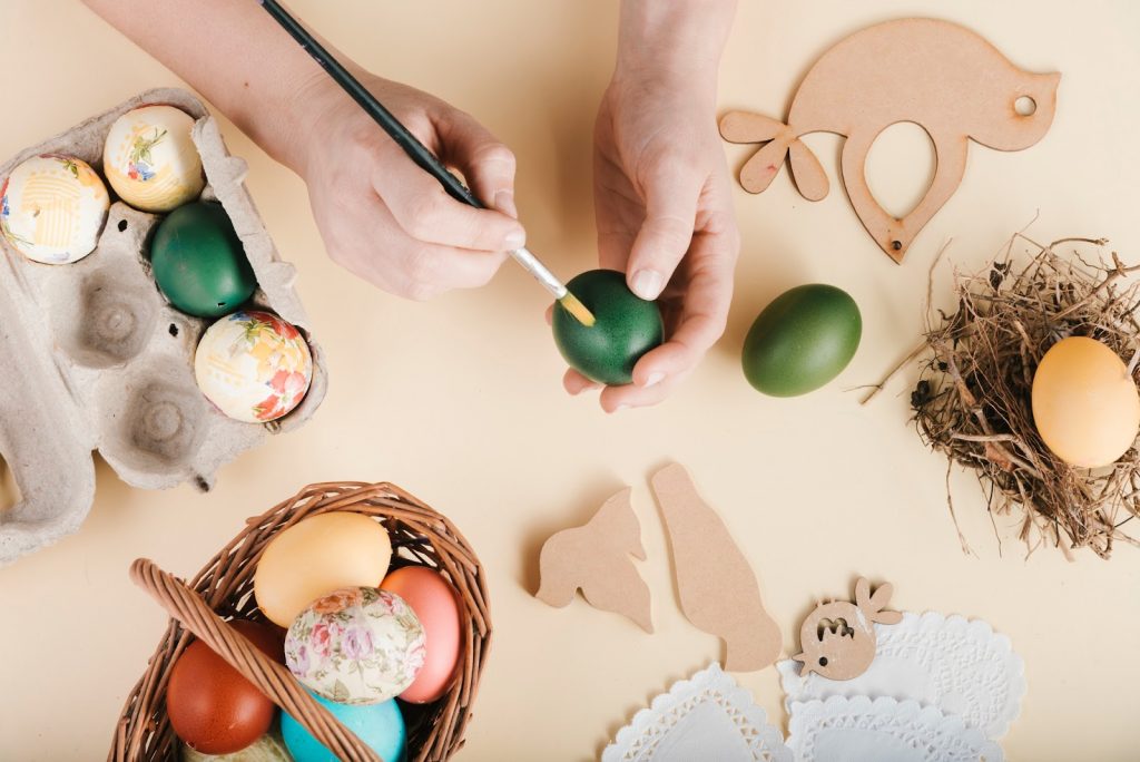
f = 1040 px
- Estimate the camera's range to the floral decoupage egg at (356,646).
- Its depth is about 38.4 centimeters.
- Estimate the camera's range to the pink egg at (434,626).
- Its depth is about 42.2 centimeters.
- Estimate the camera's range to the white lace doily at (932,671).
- Its depth is about 50.9 centimeters.
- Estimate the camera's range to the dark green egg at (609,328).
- Its depth is about 42.0 centimeters.
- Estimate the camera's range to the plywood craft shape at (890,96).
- Its depth is about 52.9 centimeters.
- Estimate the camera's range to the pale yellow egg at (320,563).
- Its depth is about 41.0 centimeters.
